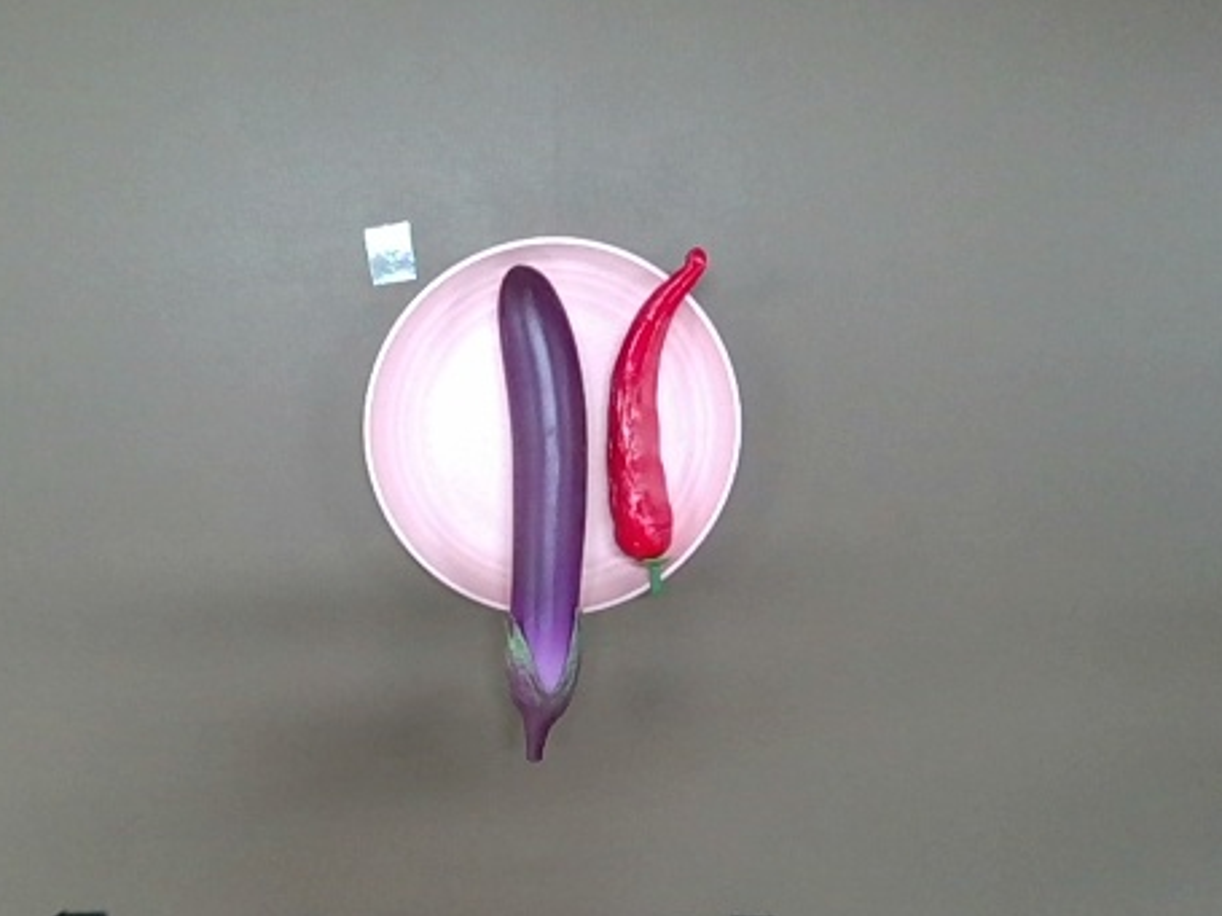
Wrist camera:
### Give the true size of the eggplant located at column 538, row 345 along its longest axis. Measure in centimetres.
23.0 centimetres

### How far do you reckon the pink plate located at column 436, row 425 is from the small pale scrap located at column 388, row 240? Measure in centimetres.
10.1 centimetres

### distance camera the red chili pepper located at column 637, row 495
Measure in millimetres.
542 millimetres

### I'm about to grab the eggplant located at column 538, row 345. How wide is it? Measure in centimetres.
3.5 centimetres

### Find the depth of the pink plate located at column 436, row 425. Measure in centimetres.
56.0 centimetres

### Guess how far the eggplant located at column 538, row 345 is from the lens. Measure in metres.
0.518 metres

